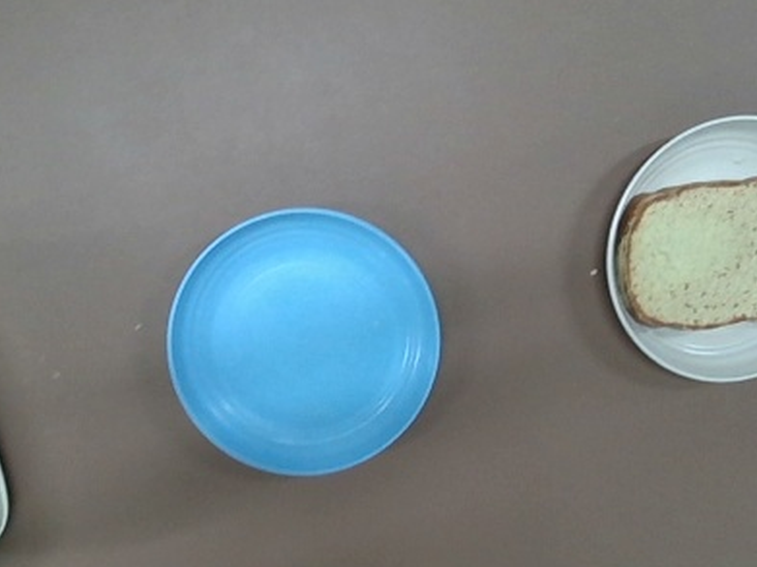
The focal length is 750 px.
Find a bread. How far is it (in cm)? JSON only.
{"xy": [707, 258], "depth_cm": 56.5}
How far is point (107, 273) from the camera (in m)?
0.554
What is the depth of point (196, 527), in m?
0.593
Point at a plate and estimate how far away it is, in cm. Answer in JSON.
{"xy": [742, 146], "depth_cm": 55.7}
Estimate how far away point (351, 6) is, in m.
0.529
